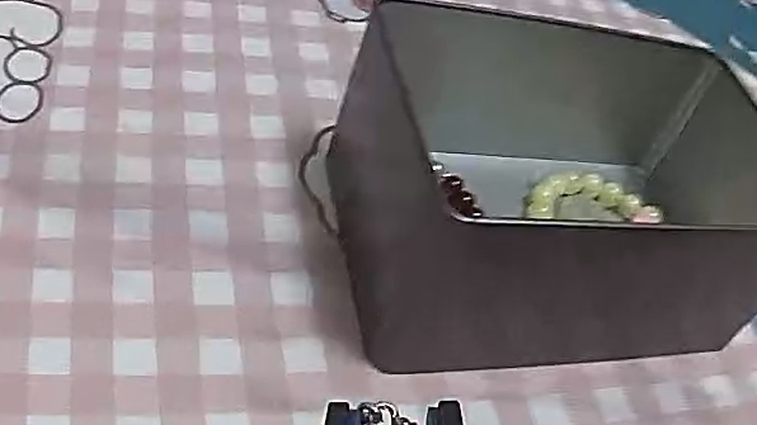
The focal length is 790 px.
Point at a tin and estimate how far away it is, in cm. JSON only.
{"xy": [559, 294], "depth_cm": 21.5}
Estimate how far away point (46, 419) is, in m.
0.188
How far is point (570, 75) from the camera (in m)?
0.280
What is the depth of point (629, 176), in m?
0.325
